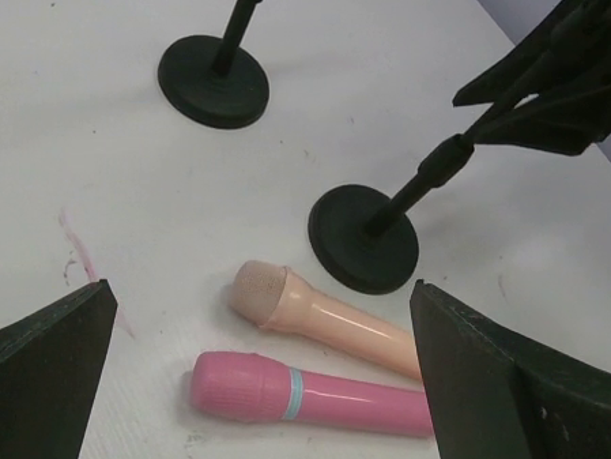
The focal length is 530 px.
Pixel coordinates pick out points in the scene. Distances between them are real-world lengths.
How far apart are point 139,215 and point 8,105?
14.0 cm

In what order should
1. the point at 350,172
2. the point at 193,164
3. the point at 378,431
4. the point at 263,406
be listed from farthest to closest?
the point at 350,172
the point at 193,164
the point at 378,431
the point at 263,406

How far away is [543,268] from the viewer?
588 mm

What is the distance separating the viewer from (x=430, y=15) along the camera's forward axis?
0.766 m

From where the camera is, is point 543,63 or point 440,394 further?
point 543,63

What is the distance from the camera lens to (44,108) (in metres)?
0.430

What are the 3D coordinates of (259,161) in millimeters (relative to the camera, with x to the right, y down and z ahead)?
(-44, -64, 498)

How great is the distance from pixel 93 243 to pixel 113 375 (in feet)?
0.329

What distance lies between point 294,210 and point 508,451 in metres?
0.404

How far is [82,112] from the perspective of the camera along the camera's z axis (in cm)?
44.3

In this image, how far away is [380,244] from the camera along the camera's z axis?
487 mm

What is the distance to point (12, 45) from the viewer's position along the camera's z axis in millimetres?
448

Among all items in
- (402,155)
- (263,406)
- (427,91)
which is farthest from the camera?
(427,91)

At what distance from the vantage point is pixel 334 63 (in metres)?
0.619

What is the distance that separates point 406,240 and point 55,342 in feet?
1.387

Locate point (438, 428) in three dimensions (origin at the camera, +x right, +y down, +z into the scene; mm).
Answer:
(31, 47, 126)

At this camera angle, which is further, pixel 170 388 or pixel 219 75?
pixel 219 75

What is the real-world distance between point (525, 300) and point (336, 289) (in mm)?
219

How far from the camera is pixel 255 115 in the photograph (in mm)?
512

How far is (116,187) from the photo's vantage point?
16.59 inches

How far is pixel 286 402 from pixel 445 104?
1.488 ft

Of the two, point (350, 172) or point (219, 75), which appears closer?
point (219, 75)

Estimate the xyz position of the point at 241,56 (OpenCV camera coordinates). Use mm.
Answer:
(-65, -175, 536)
